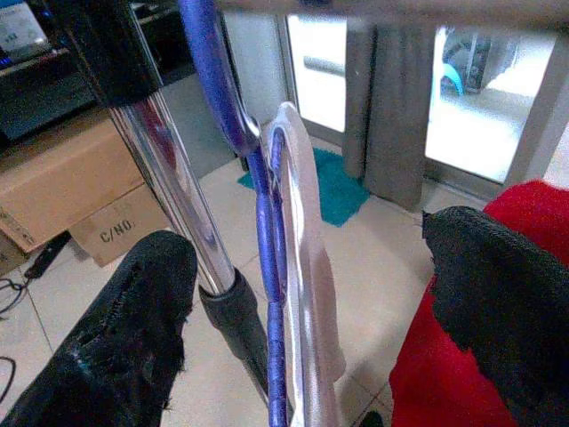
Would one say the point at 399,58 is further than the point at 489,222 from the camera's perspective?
Yes

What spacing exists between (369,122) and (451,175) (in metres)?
0.365

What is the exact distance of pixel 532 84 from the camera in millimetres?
899

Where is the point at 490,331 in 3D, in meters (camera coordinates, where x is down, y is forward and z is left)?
(0.026, 0.076, -0.043)

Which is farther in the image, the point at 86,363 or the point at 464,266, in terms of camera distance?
the point at 464,266

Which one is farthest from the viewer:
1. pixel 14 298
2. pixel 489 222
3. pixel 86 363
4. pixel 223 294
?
pixel 14 298

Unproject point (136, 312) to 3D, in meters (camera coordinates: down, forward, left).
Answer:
(0.019, 0.067, 0.028)

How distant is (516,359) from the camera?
69 millimetres

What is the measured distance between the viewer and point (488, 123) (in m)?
1.012

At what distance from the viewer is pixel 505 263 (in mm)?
72

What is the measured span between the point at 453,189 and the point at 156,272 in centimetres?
126.2

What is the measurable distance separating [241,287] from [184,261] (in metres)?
0.136

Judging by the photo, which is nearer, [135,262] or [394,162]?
[135,262]

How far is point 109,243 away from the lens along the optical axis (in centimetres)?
121.0

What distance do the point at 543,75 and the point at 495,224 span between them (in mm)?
978

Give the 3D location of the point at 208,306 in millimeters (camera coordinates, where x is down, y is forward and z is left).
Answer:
(59, 220, 47)

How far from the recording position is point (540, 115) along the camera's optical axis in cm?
86.5

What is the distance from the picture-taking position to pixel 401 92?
2.921 feet

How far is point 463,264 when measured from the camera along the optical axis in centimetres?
8.4

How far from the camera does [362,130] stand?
1.050 meters

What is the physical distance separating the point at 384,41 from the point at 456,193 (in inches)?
22.64

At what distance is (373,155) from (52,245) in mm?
1194

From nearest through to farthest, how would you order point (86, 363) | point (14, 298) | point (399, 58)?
point (86, 363), point (399, 58), point (14, 298)
